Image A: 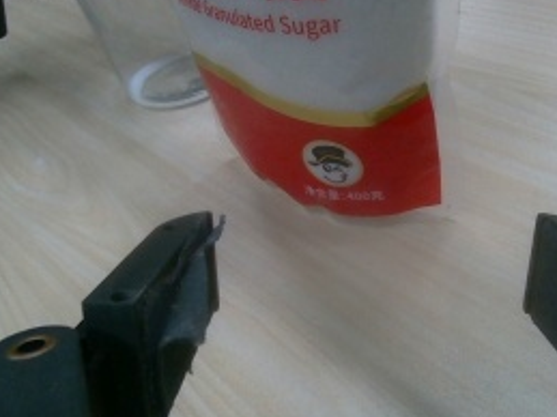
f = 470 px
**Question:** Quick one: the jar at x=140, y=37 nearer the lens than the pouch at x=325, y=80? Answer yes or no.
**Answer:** No

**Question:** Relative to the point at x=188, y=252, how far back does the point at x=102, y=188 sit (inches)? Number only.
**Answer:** 6.5

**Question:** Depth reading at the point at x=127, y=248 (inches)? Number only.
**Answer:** 8.5

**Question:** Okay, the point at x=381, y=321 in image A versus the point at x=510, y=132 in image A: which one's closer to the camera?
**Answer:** point at x=381, y=321 in image A

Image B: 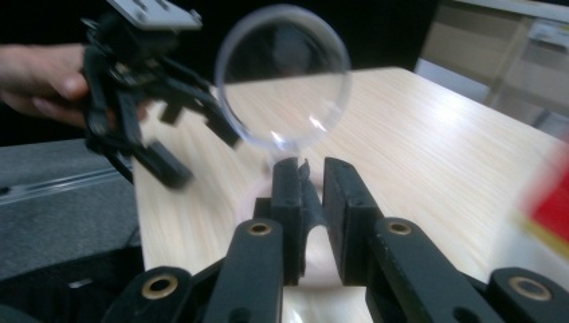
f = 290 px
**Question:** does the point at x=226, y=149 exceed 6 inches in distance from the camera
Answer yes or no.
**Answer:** Yes

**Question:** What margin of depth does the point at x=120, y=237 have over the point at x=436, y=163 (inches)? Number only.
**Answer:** 22.8

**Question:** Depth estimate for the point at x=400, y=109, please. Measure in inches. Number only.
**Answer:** 18.8

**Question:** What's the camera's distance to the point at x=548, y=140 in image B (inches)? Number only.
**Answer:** 16.8

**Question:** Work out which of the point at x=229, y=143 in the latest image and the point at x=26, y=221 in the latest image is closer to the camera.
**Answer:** point at x=229, y=143 in the latest image

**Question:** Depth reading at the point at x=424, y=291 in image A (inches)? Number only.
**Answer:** 6.5

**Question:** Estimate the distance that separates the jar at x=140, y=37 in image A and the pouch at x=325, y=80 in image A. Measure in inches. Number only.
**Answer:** 6.8

